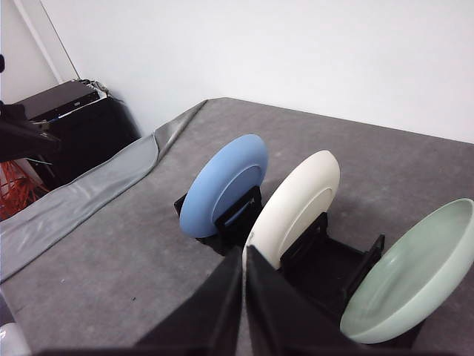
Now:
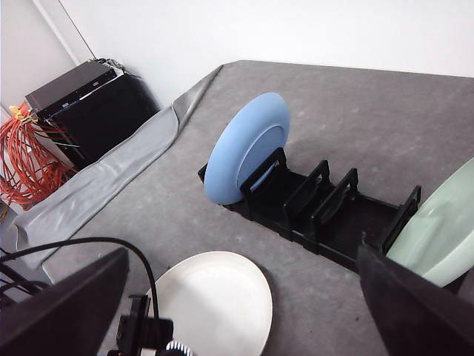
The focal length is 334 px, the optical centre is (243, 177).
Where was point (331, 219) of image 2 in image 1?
[300, 259]
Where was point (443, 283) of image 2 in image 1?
[398, 332]
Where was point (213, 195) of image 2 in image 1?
[188, 227]
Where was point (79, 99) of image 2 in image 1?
[58, 117]
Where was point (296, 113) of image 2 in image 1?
[274, 154]
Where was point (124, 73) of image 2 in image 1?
[107, 96]
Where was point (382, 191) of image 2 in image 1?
[349, 236]
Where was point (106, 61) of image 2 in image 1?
[90, 82]
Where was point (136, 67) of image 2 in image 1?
[120, 91]
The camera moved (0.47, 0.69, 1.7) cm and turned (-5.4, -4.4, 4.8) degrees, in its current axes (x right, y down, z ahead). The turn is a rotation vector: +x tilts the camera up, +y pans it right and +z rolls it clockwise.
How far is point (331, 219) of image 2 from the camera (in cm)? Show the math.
In image 1: (300, 259)
Lens distortion: small
Corrected for the turn = (300, 259) rotated by (5.4, 4.4, -4.8) degrees = (331, 221)
Disparity in y = 221 - 219 = 2 px, too small to triangulate
Depth by eye ≈ 48.7 cm
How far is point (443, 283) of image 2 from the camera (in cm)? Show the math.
In image 1: (398, 332)
Lens distortion: small
Corrected for the turn = (398, 332) rotated by (5.4, 4.4, -4.8) degrees = (435, 286)
Disparity in x = 435 - 443 = -8 px, too small to triangulate
Depth by eye ≈ 28.6 cm
